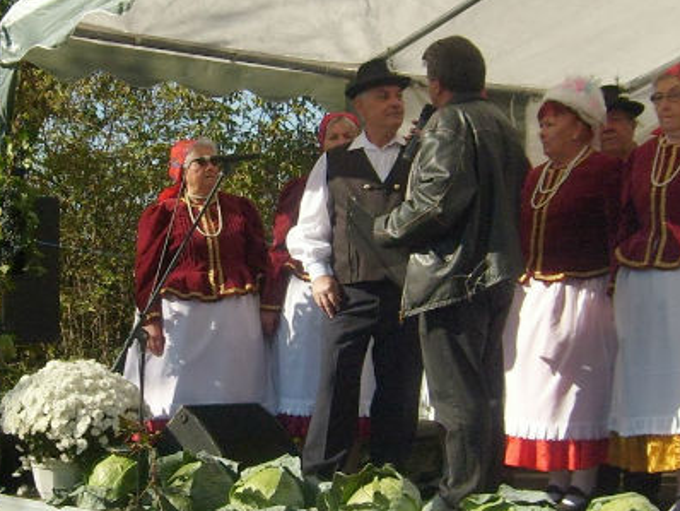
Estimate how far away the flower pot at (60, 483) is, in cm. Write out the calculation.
Opposite edges: (30, 472), (83, 472)
Real size ~ 19.3 cm
Apparent size = 83 - 30 = 53 px
Focal length ~ 1500 px
Depth = focal length * real size / apparent size = 1500 * 19.3 / 53 = 546.2 cm
